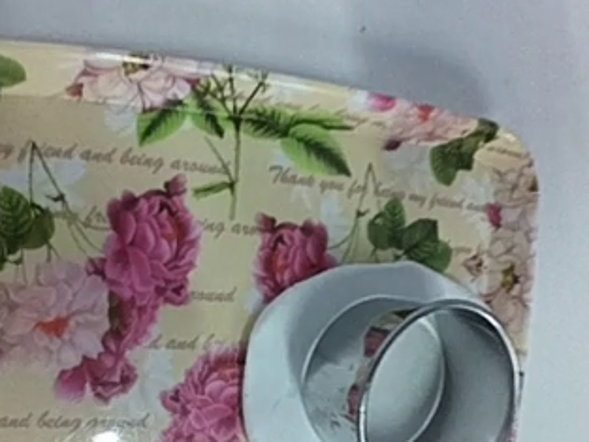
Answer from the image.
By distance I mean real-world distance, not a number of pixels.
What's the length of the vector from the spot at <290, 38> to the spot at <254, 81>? approx. 31 mm
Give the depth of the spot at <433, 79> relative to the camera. approx. 233 mm
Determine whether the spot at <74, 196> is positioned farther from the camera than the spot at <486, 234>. no
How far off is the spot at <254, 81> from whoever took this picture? approx. 186 mm
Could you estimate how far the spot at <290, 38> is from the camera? approx. 208 mm
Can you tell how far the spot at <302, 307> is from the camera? approx. 202 mm
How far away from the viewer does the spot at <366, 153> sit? approx. 219 mm
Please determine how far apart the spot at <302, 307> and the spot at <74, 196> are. approx. 79 mm
